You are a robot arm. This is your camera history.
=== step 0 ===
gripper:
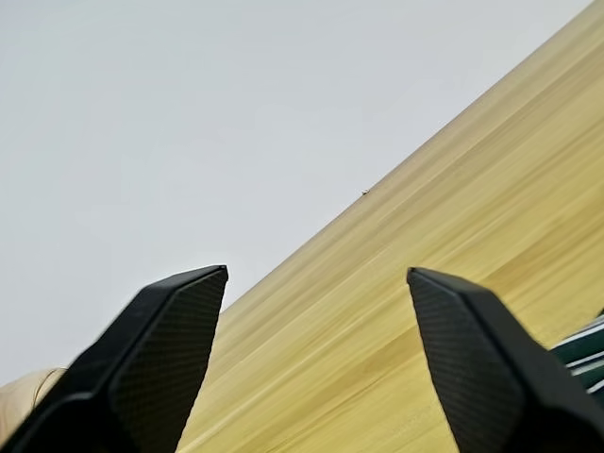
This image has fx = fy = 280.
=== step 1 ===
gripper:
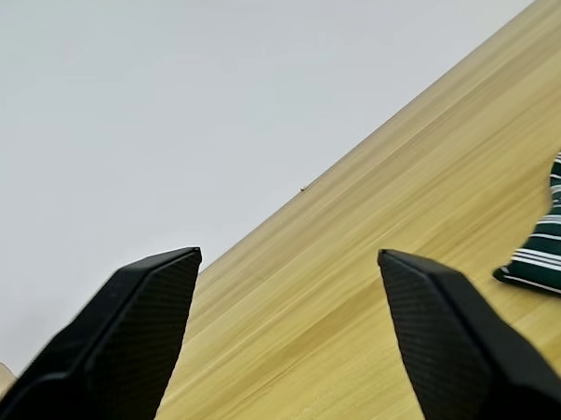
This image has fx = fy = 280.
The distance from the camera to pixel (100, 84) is 701 mm.
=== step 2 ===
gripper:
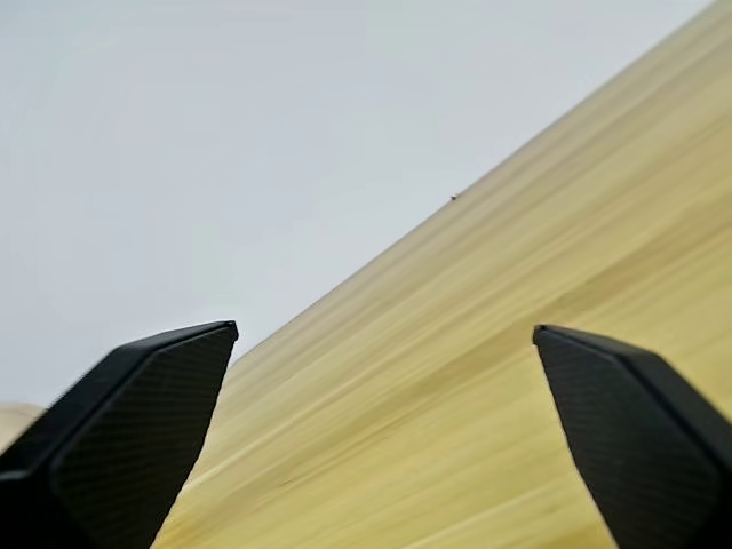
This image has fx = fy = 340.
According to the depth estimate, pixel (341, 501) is 248 mm from the camera.
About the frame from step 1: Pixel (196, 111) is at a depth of 732 mm.
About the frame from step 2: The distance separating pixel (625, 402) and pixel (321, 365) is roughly 435 mm.
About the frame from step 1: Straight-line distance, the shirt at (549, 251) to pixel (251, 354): 331 mm.
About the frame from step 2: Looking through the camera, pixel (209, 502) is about 366 mm away.
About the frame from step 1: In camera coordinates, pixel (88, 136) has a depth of 721 mm.
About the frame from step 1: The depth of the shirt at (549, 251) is 220 mm.
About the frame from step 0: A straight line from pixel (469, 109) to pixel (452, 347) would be 831 mm long.
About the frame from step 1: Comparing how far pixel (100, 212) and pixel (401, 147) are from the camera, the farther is pixel (100, 212).
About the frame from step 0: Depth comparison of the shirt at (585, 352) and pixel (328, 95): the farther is pixel (328, 95).
